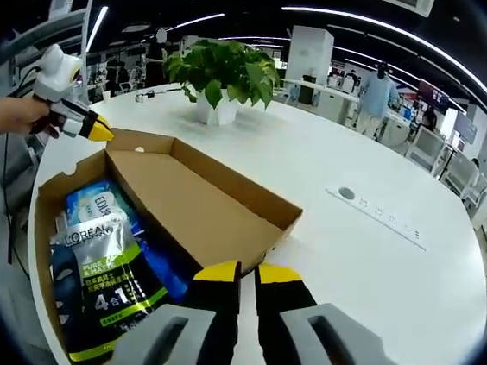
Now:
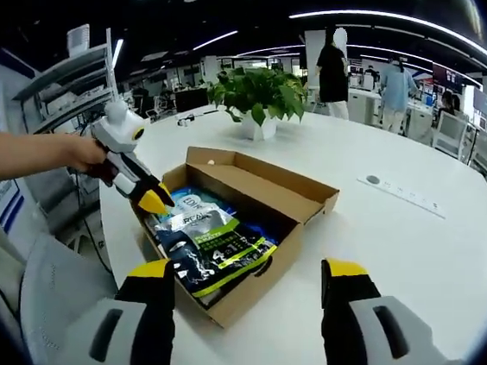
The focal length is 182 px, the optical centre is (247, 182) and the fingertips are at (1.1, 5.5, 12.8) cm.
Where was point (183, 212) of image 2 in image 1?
[88, 219]
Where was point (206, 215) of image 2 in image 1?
[107, 229]
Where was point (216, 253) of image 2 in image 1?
[99, 300]
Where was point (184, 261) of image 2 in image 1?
[66, 300]
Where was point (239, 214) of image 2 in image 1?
[147, 234]
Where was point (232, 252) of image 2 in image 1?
[119, 304]
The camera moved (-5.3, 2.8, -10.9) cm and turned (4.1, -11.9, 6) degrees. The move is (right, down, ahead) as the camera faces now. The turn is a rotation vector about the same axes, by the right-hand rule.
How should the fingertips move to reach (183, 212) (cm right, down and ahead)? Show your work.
Match in image 1: (88, 219)
Lens distortion: too large to triangulate
Depth ≈ 32.2 cm
Right of the camera ≈ -11.9 cm
Down from the camera ≈ 5.7 cm
From the fingertips = (right, down, depth) − fingertips = (-11.9, 5.7, 32.2) − (1.1, 5.5, 12.8) = (-13.0, 0.2, 19.4) cm
If I closed now, would that point be between the fingertips? no
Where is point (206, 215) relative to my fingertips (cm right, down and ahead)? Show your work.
Match in image 1: (107, 229)
Lens distortion: too large to triangulate
Depth ≈ 29.7 cm
Right of the camera ≈ -6.8 cm
Down from the camera ≈ 5.5 cm
From the fingertips = (right, down, depth) − fingertips = (-6.8, 5.5, 29.7) − (1.1, 5.5, 12.8) = (-7.9, 0.0, 16.9) cm
If I closed now, would that point be between the fingertips? no
